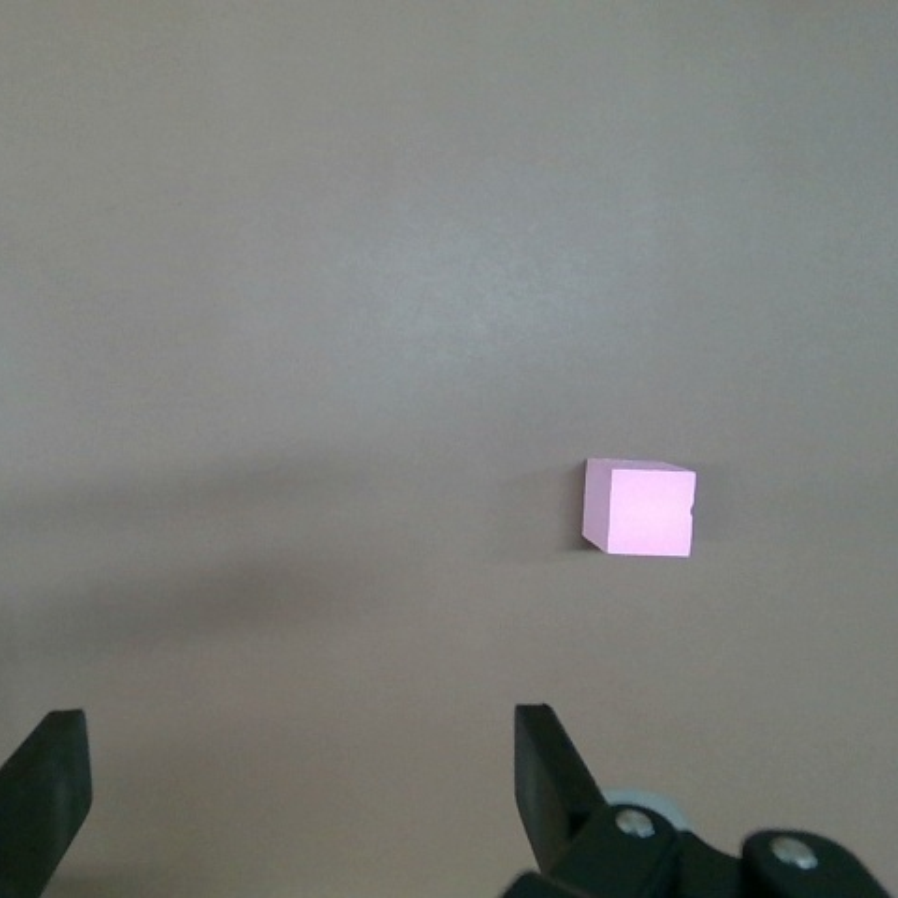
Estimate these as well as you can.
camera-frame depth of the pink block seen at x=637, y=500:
50.6 centimeters
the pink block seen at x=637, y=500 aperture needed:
7.4 centimeters
